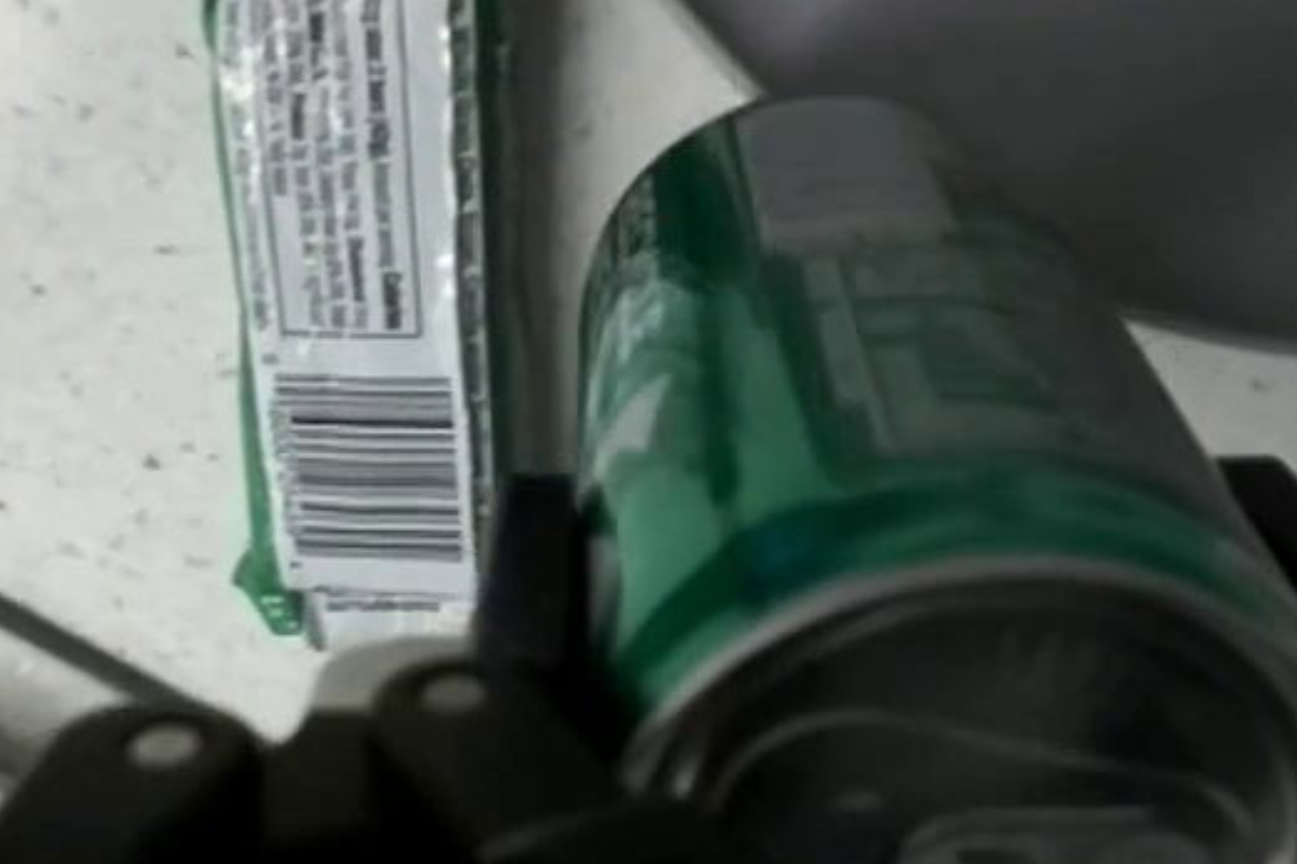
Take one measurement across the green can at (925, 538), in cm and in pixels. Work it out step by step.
Real size ≈ 4.8 cm
Edge pixels: (595, 558), (1243, 520)
Size in pixels = √((1243 − 595)² + (558 − 520)²) = 649 px
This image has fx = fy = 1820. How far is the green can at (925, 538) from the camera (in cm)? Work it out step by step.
Distance = focal length × real size / size in pixels = 1820 × 4.8 / 649 = 13.5 cm
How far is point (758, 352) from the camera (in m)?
0.15
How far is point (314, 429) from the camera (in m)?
0.25
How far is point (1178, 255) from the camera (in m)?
0.25
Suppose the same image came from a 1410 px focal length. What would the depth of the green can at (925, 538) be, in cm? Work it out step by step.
Distance = focal length × real size / size in pixels = 1410 × 4.8 / 649 = 10.4 cm
